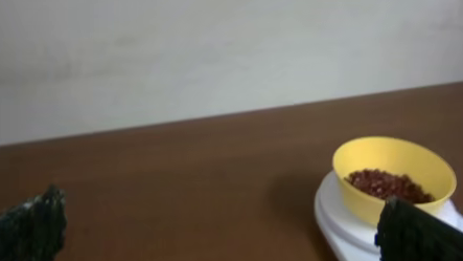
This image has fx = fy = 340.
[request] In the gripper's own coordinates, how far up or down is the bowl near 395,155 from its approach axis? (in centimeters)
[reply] You'd move 17.7 centimeters down.
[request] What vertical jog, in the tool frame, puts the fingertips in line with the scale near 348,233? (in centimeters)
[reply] The gripper should go 21.2 centimeters down.
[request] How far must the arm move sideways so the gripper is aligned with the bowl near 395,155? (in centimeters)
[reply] Maybe 20.5 centimeters right.
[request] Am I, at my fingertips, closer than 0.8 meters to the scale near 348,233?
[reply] yes
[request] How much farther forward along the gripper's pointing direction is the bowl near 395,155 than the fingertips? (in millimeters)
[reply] 266 millimeters forward.
